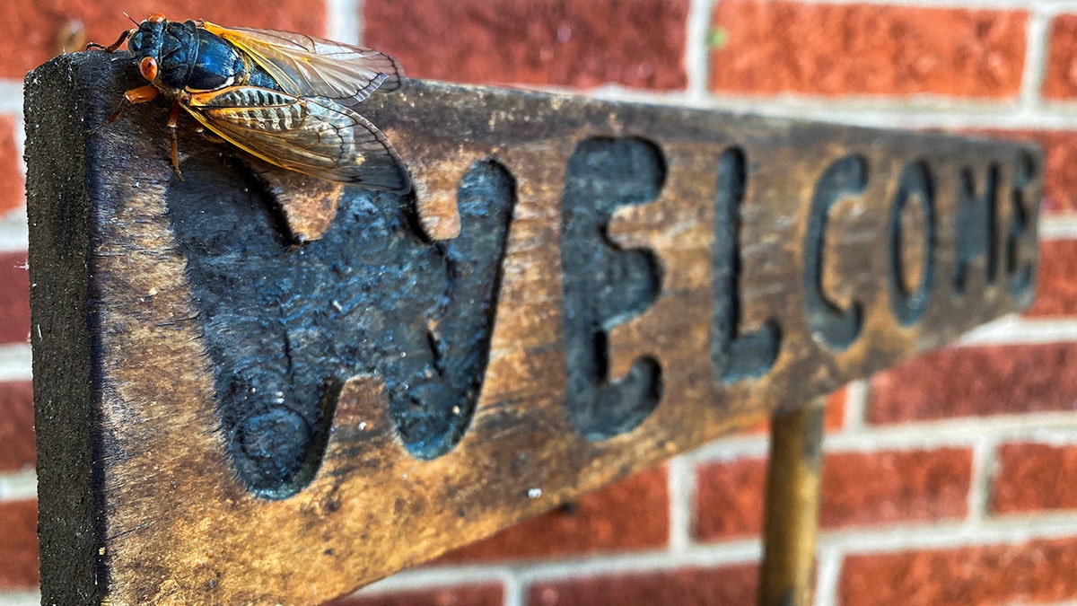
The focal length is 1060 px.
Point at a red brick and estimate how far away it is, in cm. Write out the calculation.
Position in the image: (839, 492)
Endpoints: (695, 503), (970, 478)
Apparent size = √((970 - 695)² + (503 - 478)²) = 276 px
Real size ≈ 19.0 cm
Distance = focal length · real size / apparent size = 1060 · 19.0 / 276 = 73.0 cm
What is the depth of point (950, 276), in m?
0.548
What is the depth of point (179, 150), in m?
0.268
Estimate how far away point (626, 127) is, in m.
0.366
